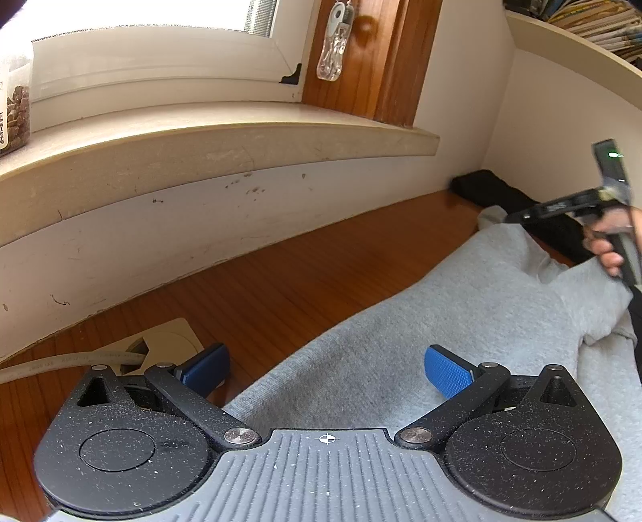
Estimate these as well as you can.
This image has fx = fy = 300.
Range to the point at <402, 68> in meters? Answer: 0.242 m.
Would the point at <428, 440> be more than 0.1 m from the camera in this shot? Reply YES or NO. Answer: NO.
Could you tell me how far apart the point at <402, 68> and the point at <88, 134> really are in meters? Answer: 0.277 m.
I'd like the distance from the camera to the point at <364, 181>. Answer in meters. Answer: 0.320 m.
